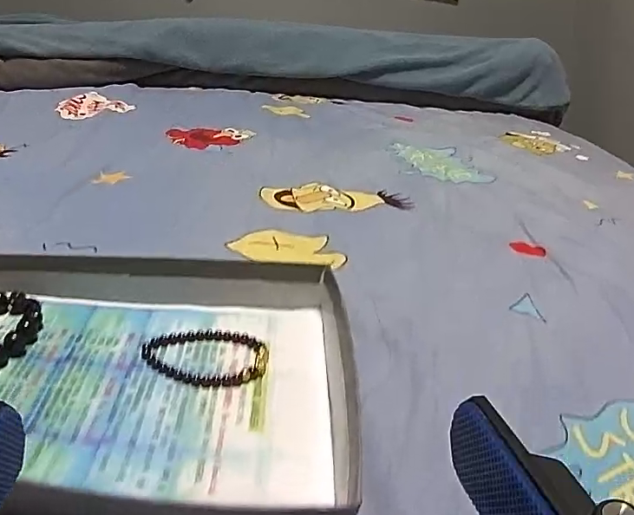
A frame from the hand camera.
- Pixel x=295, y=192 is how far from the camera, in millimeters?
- 582 mm
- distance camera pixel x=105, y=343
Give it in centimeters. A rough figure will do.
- 31 cm
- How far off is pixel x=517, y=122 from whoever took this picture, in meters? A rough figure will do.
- 1.07 m
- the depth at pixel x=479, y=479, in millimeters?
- 99 mm
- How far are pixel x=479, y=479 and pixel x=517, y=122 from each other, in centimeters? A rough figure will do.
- 110 cm
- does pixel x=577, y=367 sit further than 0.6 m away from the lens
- no
